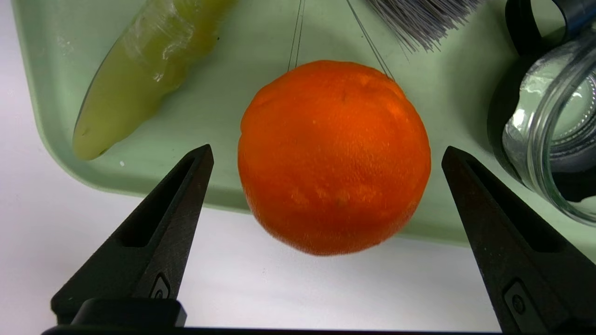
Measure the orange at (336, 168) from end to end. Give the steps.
Actual size ≈ 6.5 cm
Edges: (302, 65), (364, 249)
Size in the image = sqrt((364 - 302)^2 + (249 - 65)^2) = 194 px
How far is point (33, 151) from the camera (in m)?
0.176
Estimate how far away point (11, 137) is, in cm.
17.4
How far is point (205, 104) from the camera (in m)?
0.157
